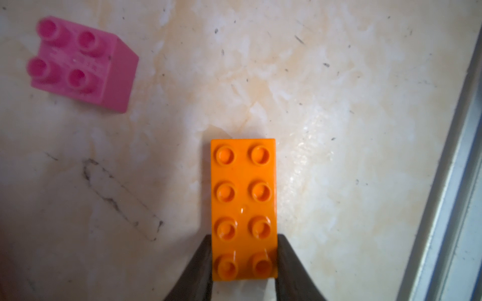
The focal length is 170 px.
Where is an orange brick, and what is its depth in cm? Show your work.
Pixel: (243, 159)
Edges: (211, 210), (276, 209)
Size in the image = √((276 - 211)² + (210 - 209)²) = 65 px
Real size ≈ 3.1 cm
Depth = focal length · real size / size in the image = 170 · 3.1 / 65 = 8.1 cm
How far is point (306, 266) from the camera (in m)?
0.101
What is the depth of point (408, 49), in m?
0.106
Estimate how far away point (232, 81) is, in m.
0.099
